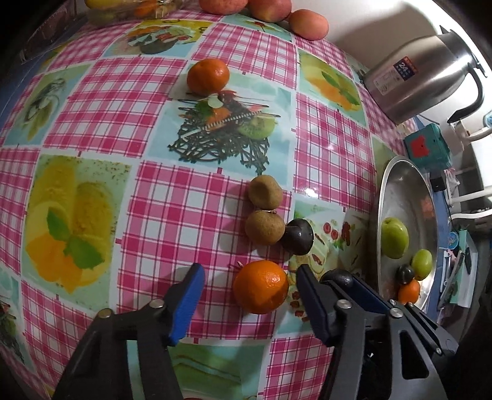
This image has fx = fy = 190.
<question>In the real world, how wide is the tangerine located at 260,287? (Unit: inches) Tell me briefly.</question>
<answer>The true width of the tangerine located at 260,287 is 1.4 in.</answer>
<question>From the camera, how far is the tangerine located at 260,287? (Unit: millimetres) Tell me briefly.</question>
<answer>Measured from the camera, the tangerine located at 260,287 is 105 mm away.</answer>
